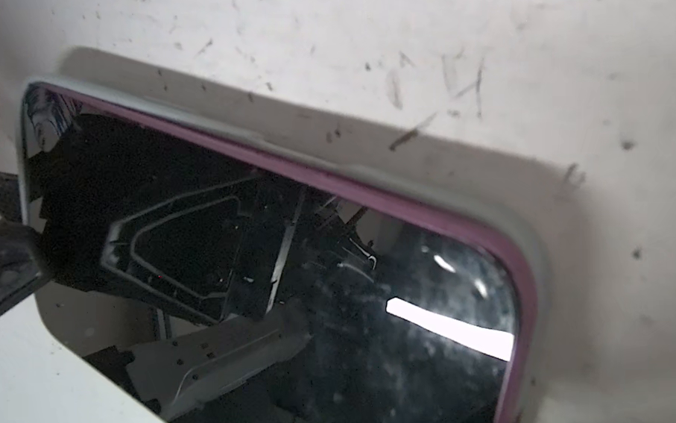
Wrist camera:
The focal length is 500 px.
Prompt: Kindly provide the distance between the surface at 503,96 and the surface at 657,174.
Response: approximately 2.7 cm

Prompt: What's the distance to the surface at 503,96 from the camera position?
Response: approximately 8.1 cm

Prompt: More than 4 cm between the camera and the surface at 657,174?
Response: yes

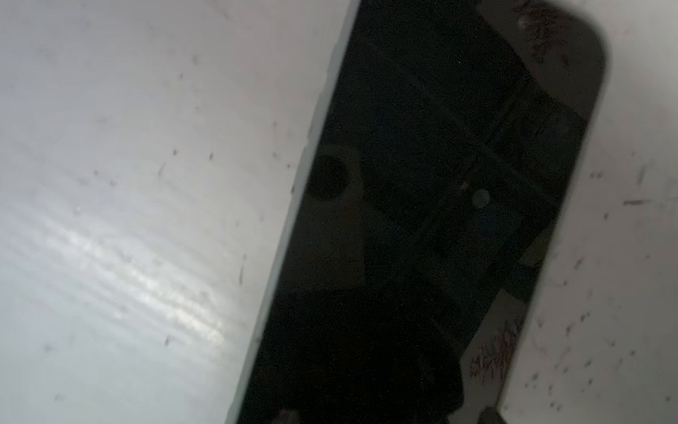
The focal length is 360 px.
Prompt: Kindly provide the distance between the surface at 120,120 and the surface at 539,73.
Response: approximately 11.0 cm

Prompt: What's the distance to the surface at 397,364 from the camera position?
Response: approximately 10.3 cm

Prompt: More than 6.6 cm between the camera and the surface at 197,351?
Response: yes

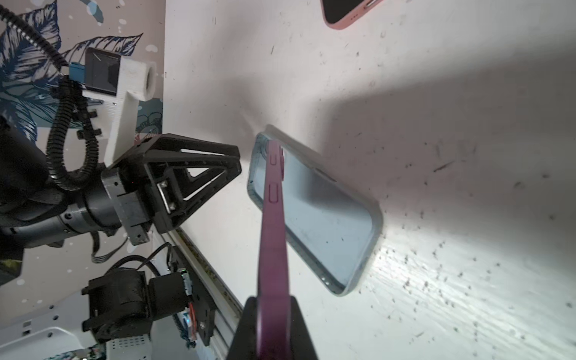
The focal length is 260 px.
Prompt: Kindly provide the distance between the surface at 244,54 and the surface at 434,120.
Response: approximately 22.7 cm

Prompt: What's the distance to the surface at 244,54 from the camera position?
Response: approximately 29.5 cm

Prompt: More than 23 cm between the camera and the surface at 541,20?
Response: no

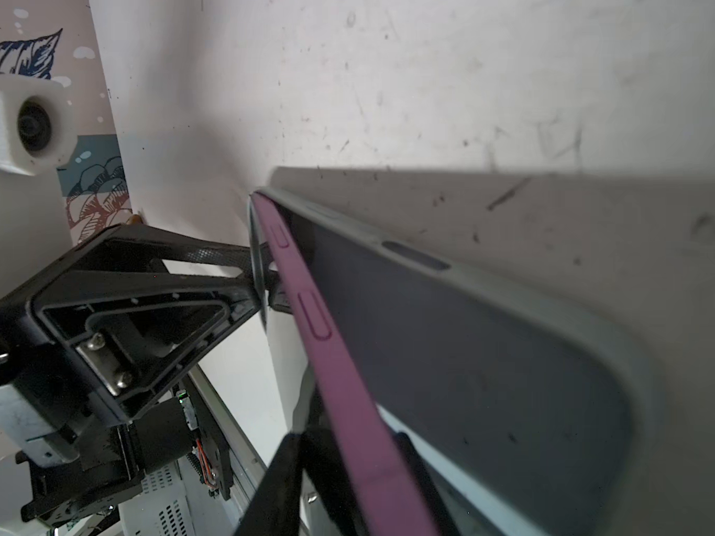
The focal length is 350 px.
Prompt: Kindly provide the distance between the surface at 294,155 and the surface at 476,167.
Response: approximately 7.9 cm

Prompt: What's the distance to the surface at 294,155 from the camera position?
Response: approximately 13.5 cm

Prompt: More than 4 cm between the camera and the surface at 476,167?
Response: yes

